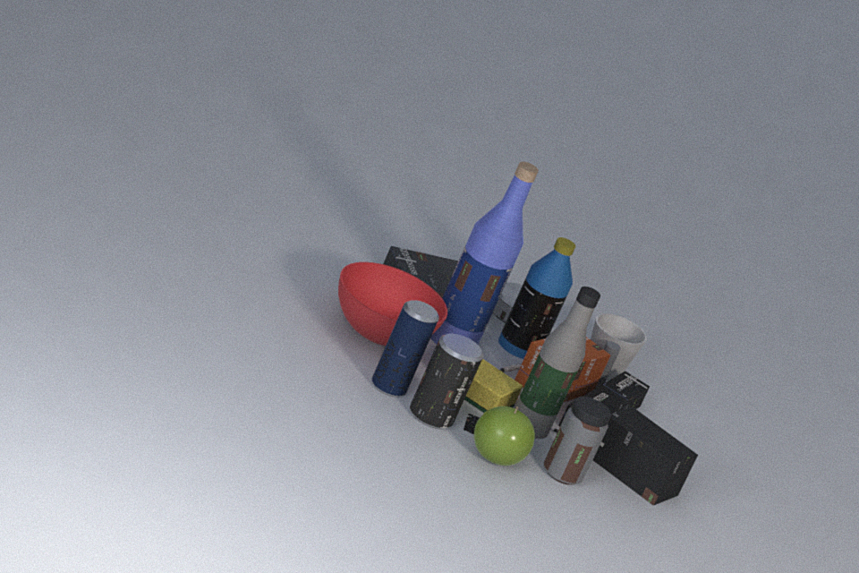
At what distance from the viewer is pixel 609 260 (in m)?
5.316

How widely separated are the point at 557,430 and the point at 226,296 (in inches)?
20.04

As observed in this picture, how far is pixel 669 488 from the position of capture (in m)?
4.668

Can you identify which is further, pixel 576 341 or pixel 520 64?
pixel 520 64

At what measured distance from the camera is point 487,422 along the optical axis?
14.955 ft

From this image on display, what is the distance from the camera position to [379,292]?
4.844m

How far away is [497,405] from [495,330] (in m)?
0.273

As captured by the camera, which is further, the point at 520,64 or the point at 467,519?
the point at 520,64

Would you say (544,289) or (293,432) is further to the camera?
(544,289)

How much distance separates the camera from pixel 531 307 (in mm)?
4863

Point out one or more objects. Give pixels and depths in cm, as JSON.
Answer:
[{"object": "bowl", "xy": [381, 298], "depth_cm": 484.3}]

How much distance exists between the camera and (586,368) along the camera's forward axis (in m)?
4.819

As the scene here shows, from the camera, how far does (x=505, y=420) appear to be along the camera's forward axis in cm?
455.2

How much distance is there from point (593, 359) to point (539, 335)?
0.105 m

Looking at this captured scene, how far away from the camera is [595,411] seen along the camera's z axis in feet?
15.022

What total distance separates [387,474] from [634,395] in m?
0.541

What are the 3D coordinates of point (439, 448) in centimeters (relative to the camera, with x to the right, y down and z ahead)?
(1.4, 22.4, 456.8)

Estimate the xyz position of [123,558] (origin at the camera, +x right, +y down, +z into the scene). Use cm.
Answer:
(-37.2, 33.1, 403.3)
